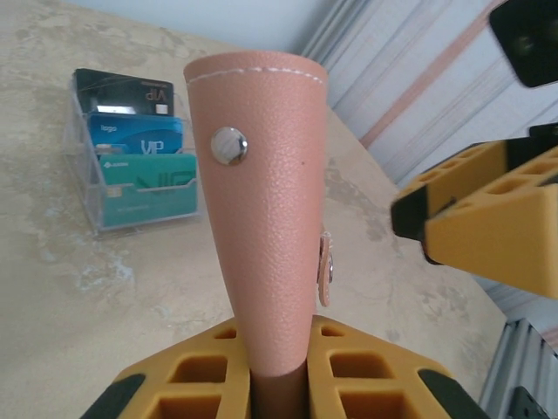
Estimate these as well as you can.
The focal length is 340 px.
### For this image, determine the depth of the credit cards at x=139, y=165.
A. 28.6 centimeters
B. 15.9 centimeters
A

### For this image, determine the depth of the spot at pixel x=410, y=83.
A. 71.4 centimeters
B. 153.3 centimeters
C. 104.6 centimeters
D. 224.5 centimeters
A

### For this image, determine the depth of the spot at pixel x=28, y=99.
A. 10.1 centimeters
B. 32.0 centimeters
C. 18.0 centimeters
B

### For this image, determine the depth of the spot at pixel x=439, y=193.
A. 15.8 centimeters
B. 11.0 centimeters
A

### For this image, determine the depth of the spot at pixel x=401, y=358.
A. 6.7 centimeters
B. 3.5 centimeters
A

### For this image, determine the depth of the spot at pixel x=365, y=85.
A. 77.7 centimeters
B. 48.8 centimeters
A

